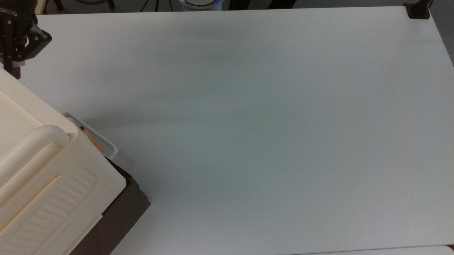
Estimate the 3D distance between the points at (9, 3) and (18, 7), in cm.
1.1
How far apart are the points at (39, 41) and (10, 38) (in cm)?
4.7
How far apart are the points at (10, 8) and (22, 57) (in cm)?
7.4
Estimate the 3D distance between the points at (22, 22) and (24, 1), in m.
0.034
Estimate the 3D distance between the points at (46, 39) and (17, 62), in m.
0.070
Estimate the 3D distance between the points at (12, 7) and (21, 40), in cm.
6.6
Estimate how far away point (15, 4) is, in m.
0.464
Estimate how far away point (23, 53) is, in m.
0.506
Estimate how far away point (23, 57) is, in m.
0.509
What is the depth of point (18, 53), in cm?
50.7
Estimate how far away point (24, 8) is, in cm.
47.5
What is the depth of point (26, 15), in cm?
48.2
